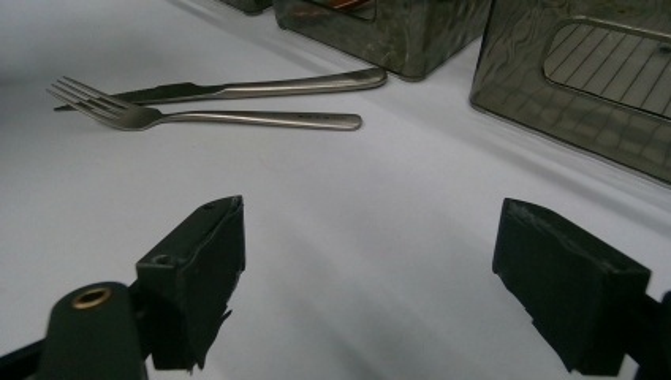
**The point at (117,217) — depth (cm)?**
17.3 centimetres

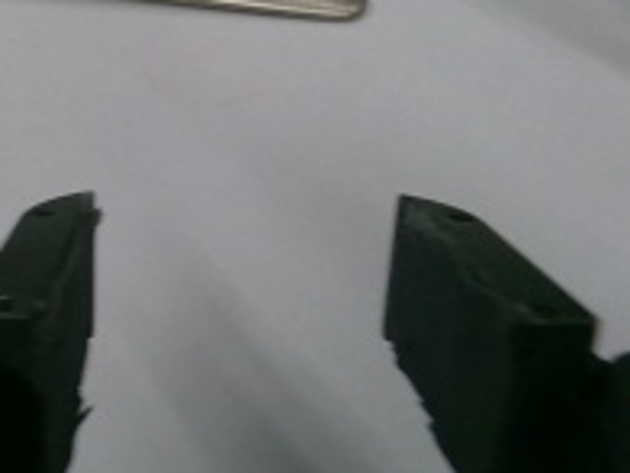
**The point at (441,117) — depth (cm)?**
17.5 centimetres

